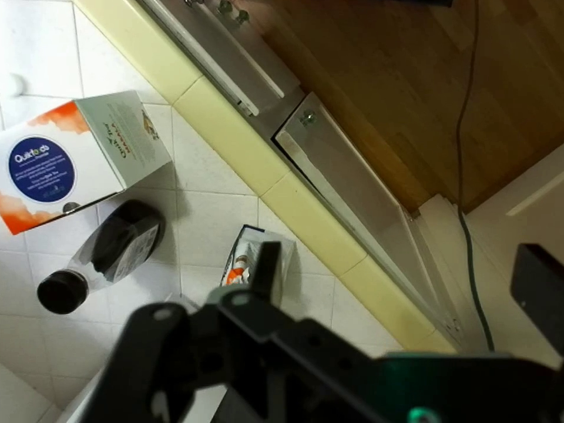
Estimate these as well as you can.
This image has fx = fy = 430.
How far is the bottle seen at 111,246 to the box seen at 52,165?
(a) 10.6 centimeters
(b) 21.1 centimeters
Answer: a
Please report the distance between the lens and the box seen at 52,165.
(a) 6.4 centimeters
(b) 23.2 centimeters
(c) 44.0 centimeters
(d) 12.2 centimeters
Answer: c
how far the surface at 360,182 from the surface at 498,311
(a) 39.7 centimeters
(b) 14.8 centimeters
(c) 24.2 centimeters
Answer: a
